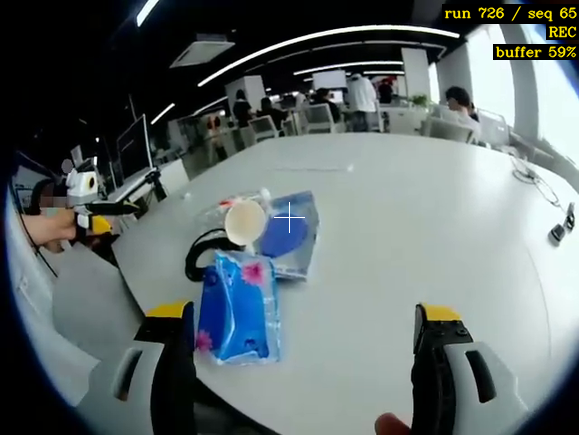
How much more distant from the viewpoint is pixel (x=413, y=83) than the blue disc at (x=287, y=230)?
about 321.7 cm
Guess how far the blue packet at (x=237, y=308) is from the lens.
about 19.4 cm
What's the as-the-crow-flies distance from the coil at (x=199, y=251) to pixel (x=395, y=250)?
about 35.4 cm
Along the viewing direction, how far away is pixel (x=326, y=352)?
about 16.7 cm
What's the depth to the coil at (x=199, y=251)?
about 34.0 cm
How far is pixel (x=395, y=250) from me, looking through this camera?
about 26.5 cm
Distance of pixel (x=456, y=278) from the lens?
about 19.4 cm
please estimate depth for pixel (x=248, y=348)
about 16.1 cm
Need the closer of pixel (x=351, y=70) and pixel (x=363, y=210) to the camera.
pixel (x=363, y=210)
